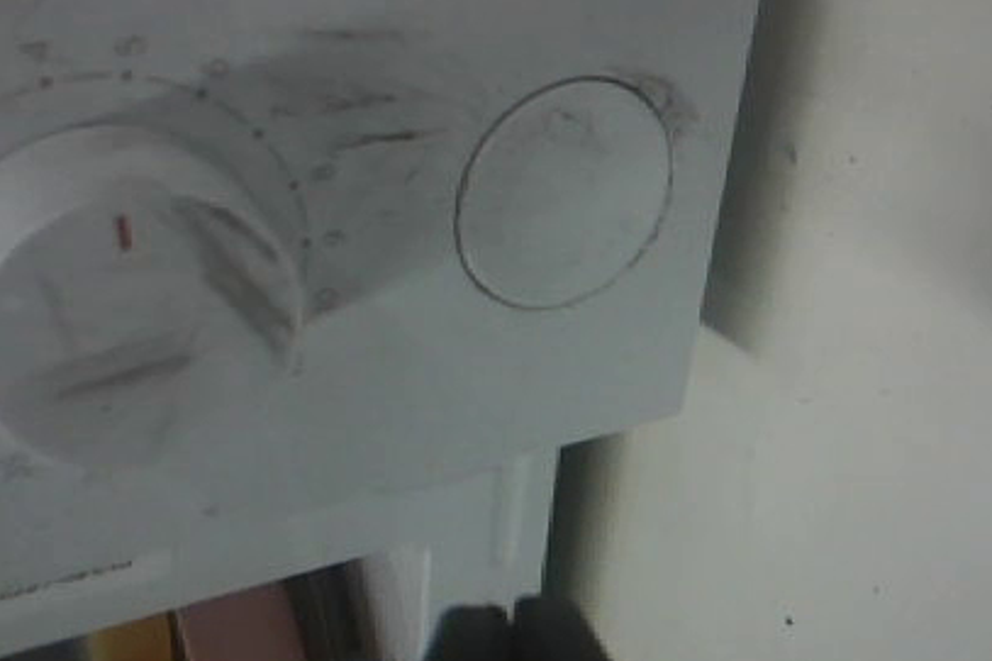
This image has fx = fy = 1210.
Which has more distance from the camera: the round button at pixel (564, 191) or the dial at pixel (115, 303)?

The round button is deeper.

narrower than 3 in, the round button at pixel (564, 191)?

Yep

